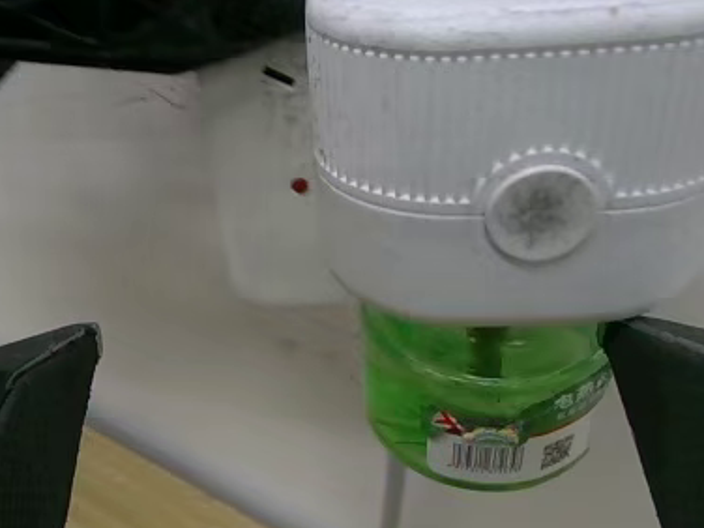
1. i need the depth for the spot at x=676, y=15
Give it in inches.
approximately 3.1 in
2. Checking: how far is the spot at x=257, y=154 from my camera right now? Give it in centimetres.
approximately 15.3 cm
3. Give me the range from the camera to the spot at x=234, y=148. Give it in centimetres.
approximately 15.3 cm
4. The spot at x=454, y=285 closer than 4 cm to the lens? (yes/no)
no
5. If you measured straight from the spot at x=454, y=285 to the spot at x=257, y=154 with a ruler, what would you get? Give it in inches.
approximately 2.8 in
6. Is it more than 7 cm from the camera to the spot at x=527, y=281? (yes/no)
yes
